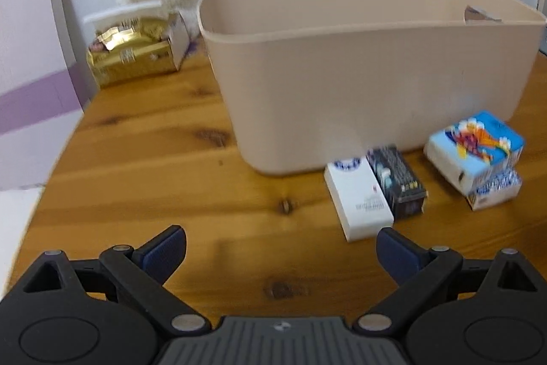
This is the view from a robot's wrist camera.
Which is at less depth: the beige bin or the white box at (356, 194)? The beige bin is the nearer one.
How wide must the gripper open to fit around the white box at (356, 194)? Around 3.3 centimetres, I'd say.
